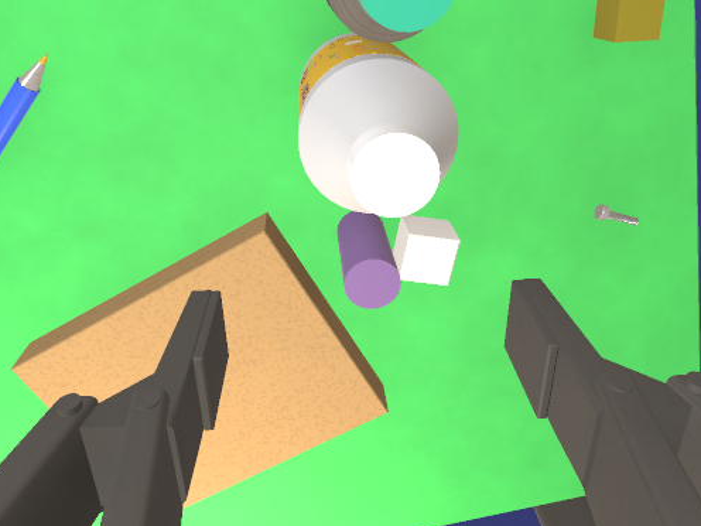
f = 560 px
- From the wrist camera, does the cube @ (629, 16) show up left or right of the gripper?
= right
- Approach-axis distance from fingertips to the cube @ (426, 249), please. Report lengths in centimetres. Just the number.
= 15.6
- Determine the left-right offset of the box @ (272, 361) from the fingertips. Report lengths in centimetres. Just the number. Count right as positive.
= -4.1
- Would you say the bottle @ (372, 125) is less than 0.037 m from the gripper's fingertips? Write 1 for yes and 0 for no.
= 0
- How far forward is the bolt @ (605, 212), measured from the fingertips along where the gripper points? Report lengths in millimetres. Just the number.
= 179
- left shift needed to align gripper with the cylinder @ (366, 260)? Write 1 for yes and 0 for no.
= 0
